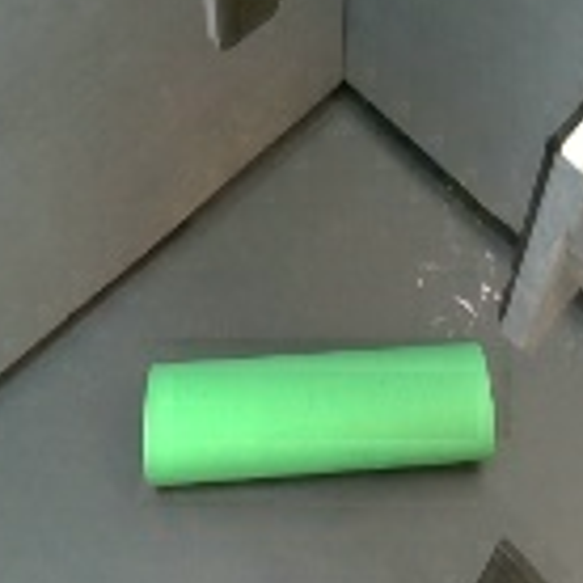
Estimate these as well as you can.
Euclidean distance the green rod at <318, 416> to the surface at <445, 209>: 14 cm
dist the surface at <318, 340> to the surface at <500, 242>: 11 cm
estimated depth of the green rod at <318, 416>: 28 cm
